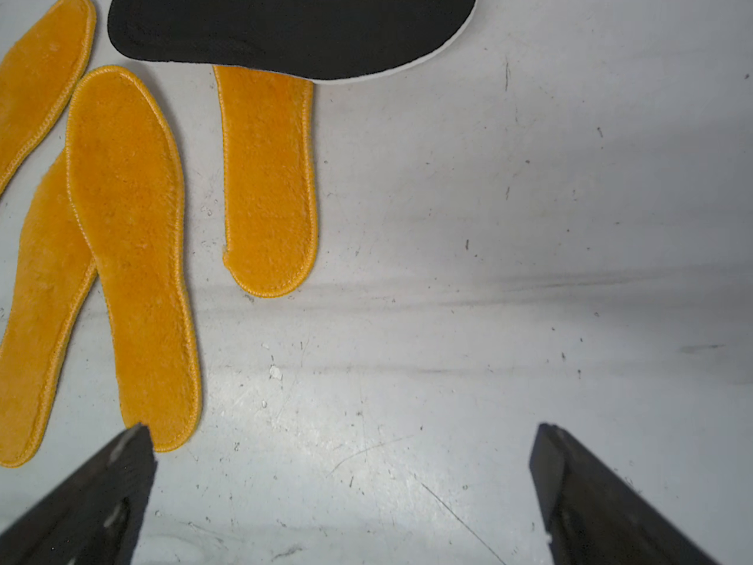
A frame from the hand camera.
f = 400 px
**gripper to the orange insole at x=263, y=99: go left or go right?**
Left

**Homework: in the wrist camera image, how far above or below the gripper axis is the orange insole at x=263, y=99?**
Up by 4.2 cm

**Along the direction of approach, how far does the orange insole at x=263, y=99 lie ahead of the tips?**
Approximately 19.0 cm

